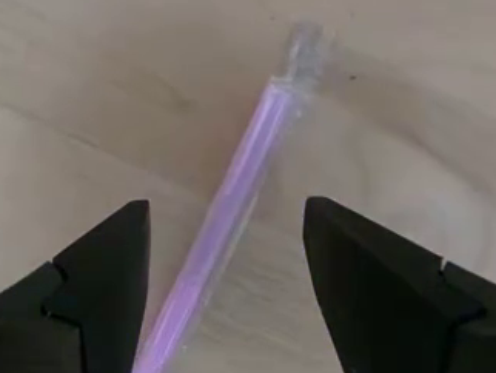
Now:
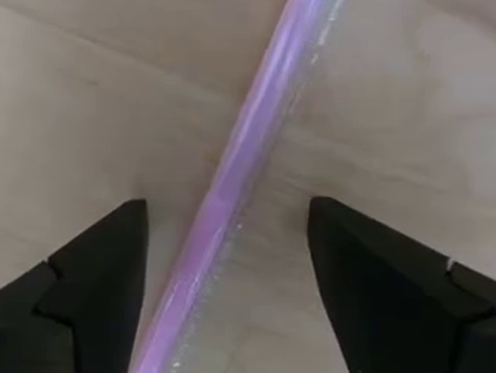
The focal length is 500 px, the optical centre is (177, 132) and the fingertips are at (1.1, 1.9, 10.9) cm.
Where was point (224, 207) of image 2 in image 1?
[198, 277]
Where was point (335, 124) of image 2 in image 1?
[288, 219]
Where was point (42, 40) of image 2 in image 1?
[42, 140]
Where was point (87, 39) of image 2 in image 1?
[80, 140]
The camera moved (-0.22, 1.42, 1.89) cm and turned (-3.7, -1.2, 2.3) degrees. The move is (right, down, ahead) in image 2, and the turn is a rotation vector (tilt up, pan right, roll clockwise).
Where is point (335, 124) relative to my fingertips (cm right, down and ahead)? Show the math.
Same point in image 1: (288, 219)
Lens distortion: small
Corrected for the turn = (288, 219) rotated by (3.7, 1.2, -2.3) degrees = (301, 182)
Parallax in y = 182 - 124 = 58 px
Pixels from centre = 182 - 132 = 50 px
Depth = (focal length * move down - pixels from centre * move ahead) / parallax = (500 * 1.42 - 50 * 1.89) / 58 = (710 - 94.5) / 58 = 615.5 / 58 = 10.6 cm
Right of the camera = (x - centre x) * depth / focal length = (335 - 177) * 10.6 / 500 = 3.3 cm
Down from the camera = (y - centre y) * depth / focal length = (124 - 132) * 10.6 / 500 = -0.2 cm
From the fingertips = (right, down, depth) - fingertips = (3.3, -0.2, 10.6) - (1.1, 1.9, 10.9) = (2.2, -2.1, -0.3) cm
Would the fingertips close on that exact spot? no
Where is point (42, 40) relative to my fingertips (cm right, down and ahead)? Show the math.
Same point in image 1: (42, 140)
Lens distortion: small
Corrected for the turn = (42, 140) rotated by (3.7, 1.2, -2.3) degrees = (53, 113)
Parallax in y = 113 - 40 = 73 px
Pixels from centre = 113 - 132 = -19 px
Depth = (focal length * move down - pixels from centre * move ahead) / parallax = (500 * 1.42 - (-19) * 1.89) / 73 = (710 - (-35.91)) / 73 = 745.91 / 73 = 10.2 cm
Right of the camera = (x - centre x) * depth / focal length = (42 - 177) * 10.2 / 500 = -2.8 cm
Down from the camera = (y - centre y) * depth / focal length = (40 - 132) * 10.2 / 500 = -1.9 cm
From the fingertips = (right, down, depth) - fingertips = (-2.8, -1.9, 10.2) - (1.1, 1.9, 10.9) = (-3.9, -3.8, -0.7) cm
Would the fingertips close on that exact spot? no
